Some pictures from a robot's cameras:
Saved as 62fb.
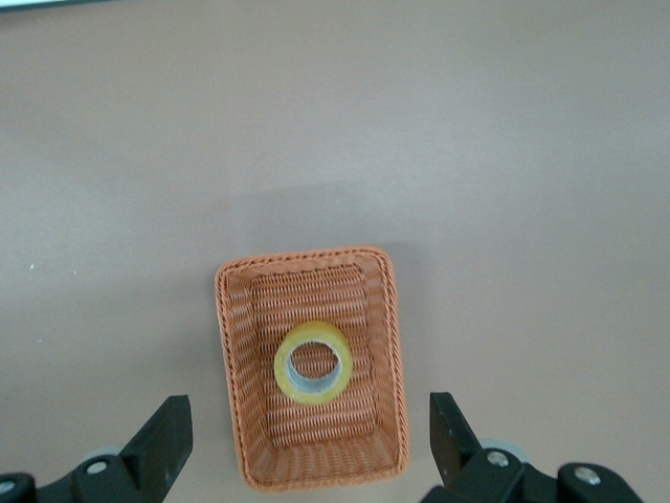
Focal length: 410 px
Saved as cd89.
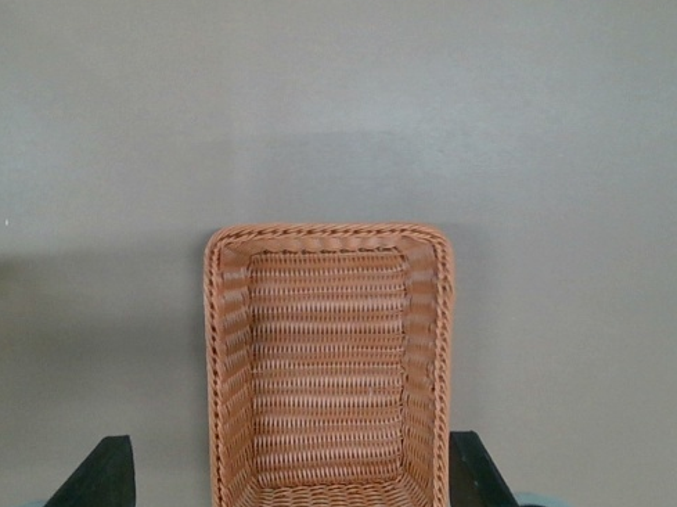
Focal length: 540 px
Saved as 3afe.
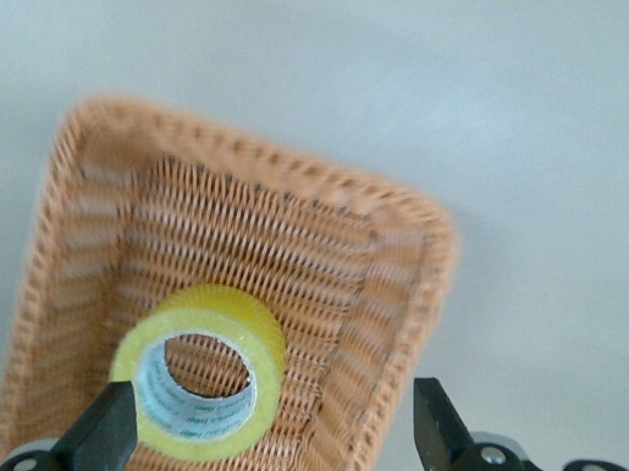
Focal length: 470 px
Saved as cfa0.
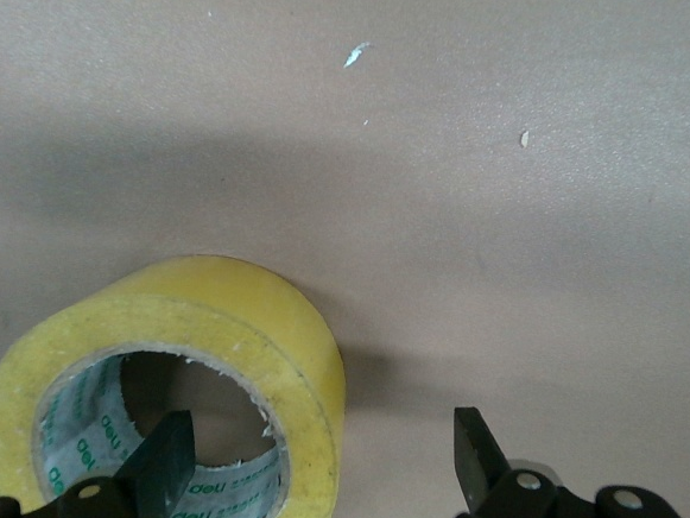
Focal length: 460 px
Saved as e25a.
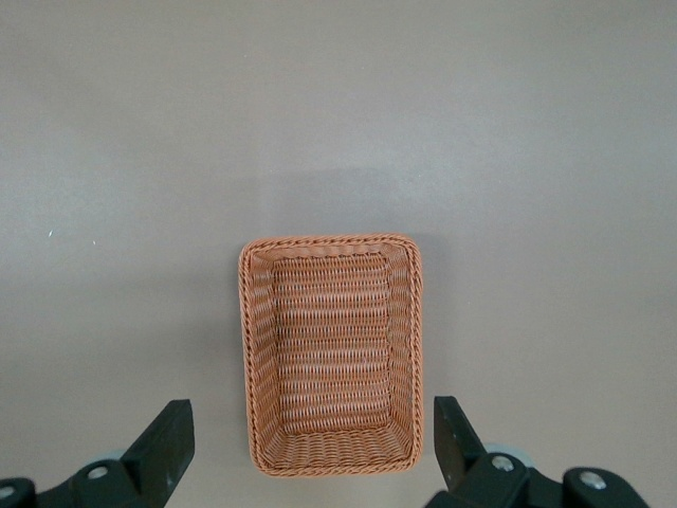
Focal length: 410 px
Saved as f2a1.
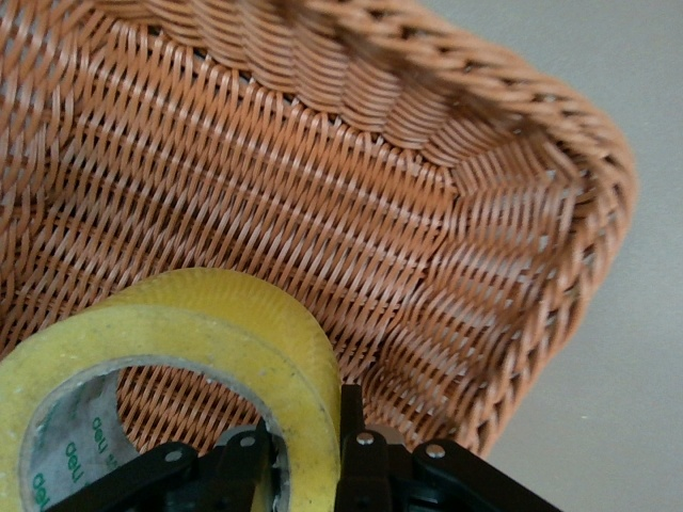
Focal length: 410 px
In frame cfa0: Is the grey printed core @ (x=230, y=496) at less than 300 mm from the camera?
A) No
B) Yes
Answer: B
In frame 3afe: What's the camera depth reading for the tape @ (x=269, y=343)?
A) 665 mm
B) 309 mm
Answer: B
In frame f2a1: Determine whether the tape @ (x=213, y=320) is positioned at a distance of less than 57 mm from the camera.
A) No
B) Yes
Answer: A
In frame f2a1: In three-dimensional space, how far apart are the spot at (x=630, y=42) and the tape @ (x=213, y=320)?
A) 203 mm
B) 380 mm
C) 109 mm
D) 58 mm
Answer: A
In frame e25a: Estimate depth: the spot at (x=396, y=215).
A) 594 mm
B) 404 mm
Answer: A
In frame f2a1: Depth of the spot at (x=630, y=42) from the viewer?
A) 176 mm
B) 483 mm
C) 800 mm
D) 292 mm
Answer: A
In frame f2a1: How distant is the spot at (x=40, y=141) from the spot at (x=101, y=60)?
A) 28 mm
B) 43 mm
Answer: B
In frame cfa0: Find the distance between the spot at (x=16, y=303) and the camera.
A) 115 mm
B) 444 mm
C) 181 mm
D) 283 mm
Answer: C
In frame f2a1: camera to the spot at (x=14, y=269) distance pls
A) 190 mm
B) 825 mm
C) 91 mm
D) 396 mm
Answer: A
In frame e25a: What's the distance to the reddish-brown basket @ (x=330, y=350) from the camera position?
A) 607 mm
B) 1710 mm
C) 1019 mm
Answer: A
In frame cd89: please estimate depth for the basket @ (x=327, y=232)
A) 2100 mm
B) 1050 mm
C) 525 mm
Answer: C
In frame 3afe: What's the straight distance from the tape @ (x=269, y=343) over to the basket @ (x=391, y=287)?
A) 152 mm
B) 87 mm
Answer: B
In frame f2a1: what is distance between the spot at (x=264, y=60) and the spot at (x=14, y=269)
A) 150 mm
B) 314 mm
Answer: A
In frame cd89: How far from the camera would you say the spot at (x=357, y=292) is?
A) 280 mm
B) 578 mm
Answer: B
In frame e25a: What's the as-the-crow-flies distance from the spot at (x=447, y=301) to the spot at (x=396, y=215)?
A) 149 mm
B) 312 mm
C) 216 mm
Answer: A
